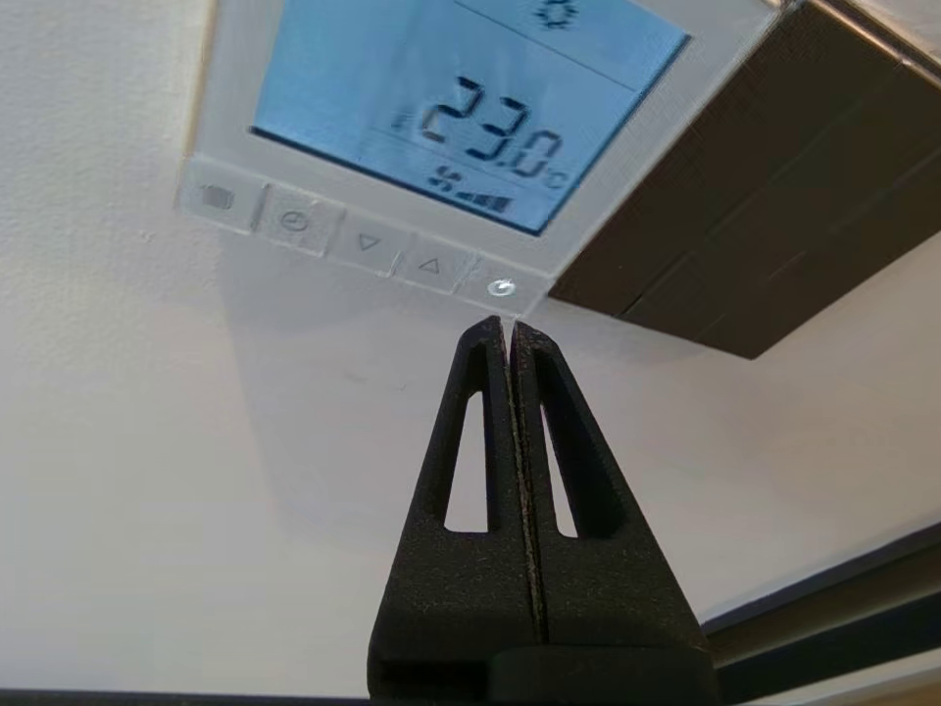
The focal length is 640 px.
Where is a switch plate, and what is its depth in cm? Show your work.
Position in the image: (792, 197)
Edges: (697, 342), (925, 77)
Span in pixels = √((925 - 697)² + (342 - 77)²) = 350 px
Physical span ≈ 8.2 cm
Depth = focal length · physical span / span in pixels = 640 · 8.2 / 350 = 15.0 cm
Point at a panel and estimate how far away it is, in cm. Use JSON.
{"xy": [473, 147], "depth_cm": 12.5}
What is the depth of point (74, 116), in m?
0.13
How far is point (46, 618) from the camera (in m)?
0.36
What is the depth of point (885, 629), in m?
0.57
